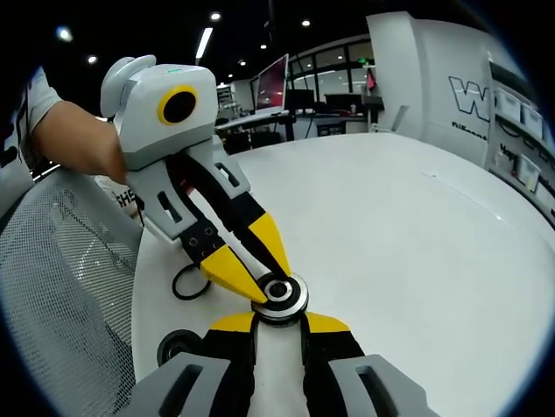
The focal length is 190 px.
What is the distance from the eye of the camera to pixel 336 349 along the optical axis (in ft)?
0.20

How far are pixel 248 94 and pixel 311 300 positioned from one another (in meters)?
5.36

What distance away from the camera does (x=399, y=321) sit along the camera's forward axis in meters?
0.10

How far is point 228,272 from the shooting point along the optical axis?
10.3 cm

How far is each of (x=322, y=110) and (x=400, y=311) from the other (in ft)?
8.80

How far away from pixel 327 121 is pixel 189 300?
2027mm

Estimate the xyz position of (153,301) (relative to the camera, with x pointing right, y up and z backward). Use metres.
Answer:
(-0.122, -0.088, -0.134)

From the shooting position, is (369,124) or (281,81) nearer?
(281,81)

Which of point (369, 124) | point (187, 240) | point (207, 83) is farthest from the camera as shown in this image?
point (369, 124)

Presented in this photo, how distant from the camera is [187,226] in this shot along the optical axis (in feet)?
0.35

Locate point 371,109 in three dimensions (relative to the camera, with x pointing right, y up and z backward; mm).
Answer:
(1155, 1259, -1851)

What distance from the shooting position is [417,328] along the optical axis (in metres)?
0.09

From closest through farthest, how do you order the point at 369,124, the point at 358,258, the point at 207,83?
the point at 207,83 → the point at 358,258 → the point at 369,124

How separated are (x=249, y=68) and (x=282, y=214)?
16.703 feet

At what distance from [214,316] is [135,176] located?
0.12 metres

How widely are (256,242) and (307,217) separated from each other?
0.11 meters

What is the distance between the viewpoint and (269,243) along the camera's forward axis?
126 millimetres

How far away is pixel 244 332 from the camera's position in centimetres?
7.7

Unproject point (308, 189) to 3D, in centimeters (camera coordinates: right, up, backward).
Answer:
(4.9, 3.0, -29.0)

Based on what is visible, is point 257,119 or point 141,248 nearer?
point 141,248

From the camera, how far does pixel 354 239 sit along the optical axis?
0.18m

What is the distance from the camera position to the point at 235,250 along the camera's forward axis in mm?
189

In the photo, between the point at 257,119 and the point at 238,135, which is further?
the point at 238,135
